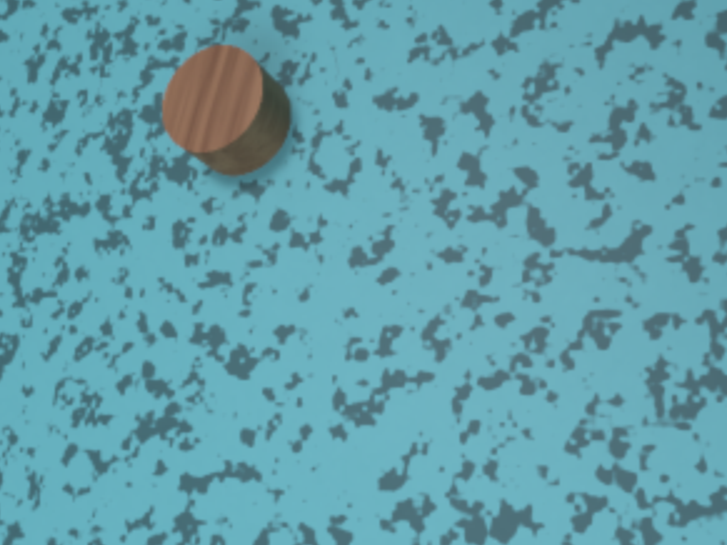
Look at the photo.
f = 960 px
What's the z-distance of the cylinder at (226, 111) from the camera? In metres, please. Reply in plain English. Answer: From where the picture was taken, the cylinder at (226, 111) is about 0.336 metres away.
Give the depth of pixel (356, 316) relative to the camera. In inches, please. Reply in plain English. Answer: Measured from the camera, pixel (356, 316) is 12.7 inches away.
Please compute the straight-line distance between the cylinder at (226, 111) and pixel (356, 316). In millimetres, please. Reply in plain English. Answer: Going straight from the cylinder at (226, 111) to pixel (356, 316) covers 85 millimetres.
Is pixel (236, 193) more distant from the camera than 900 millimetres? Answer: No
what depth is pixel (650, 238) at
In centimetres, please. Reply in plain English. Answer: From the viewpoint of this photo, pixel (650, 238) is 29.2 centimetres away.
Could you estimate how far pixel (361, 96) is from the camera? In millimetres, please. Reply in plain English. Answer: Pixel (361, 96) lies at roughly 344 millimetres from the camera.
